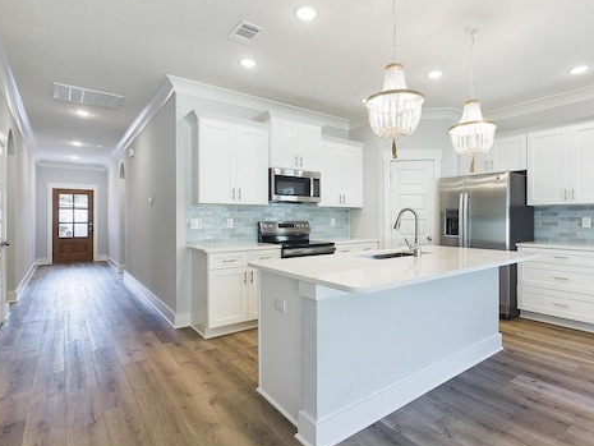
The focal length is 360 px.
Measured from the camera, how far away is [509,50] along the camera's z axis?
300cm

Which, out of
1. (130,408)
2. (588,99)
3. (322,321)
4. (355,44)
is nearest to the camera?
(322,321)

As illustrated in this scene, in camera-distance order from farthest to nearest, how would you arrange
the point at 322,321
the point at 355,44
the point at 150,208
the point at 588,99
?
the point at 150,208 → the point at 588,99 → the point at 355,44 → the point at 322,321

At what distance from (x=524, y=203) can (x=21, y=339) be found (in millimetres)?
5766

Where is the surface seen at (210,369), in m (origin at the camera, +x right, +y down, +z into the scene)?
(-0.68, 1.17, 3.07)

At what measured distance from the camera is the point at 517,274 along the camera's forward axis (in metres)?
4.16

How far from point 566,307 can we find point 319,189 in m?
3.19

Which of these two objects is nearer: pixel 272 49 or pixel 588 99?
pixel 272 49

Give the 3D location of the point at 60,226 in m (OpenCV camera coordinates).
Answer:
(-6.27, 0.05, 10.29)

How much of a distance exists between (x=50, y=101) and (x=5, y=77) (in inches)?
40.4

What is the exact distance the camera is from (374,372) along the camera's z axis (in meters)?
2.25

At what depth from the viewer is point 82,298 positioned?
5.82 meters

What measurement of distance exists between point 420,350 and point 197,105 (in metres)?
3.51

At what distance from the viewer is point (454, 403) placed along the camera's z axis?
237 centimetres

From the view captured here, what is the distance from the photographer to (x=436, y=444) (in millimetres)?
1981

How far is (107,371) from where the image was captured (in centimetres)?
312

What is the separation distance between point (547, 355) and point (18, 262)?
7.00 m

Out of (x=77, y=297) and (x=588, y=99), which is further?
(x=77, y=297)

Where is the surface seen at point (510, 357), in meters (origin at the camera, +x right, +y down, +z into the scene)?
(1.88, 1.17, 3.06)

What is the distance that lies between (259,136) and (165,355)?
252 cm

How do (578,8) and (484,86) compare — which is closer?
(578,8)

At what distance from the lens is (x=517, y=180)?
4145 millimetres

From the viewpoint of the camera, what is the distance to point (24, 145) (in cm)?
673
